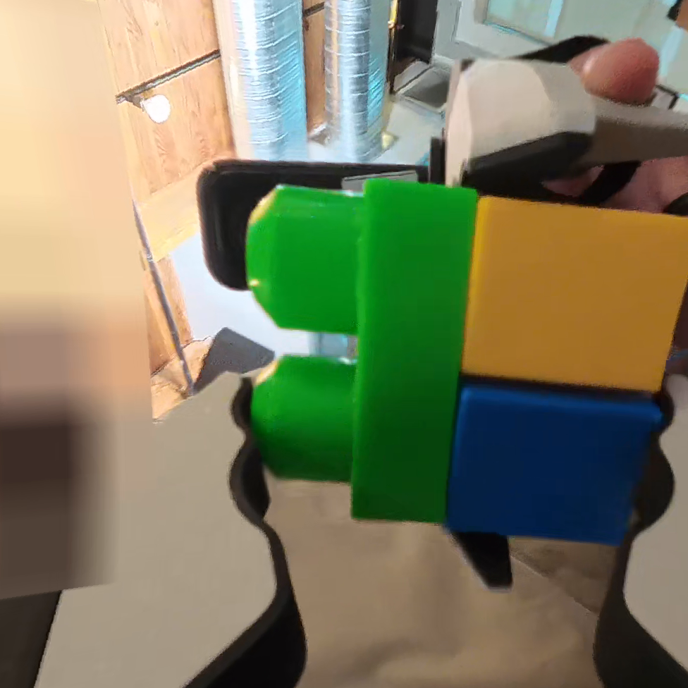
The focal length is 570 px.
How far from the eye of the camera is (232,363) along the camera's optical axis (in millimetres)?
4164

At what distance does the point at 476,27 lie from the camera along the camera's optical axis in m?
5.016

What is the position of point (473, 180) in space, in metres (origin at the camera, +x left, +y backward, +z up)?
(-0.024, -0.103, 0.029)

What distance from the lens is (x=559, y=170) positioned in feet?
0.293

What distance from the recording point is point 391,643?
0.283 m

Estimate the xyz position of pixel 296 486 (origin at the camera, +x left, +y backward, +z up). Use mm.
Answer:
(28, -379, -97)

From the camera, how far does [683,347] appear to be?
0.177 metres

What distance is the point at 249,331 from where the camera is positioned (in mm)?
4164

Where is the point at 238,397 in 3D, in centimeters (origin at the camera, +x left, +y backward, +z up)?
(2.0, -11.9, -1.2)

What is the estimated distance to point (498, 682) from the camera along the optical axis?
9.89 inches

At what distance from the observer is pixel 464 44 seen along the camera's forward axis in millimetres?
5063

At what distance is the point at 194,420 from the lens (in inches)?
4.37
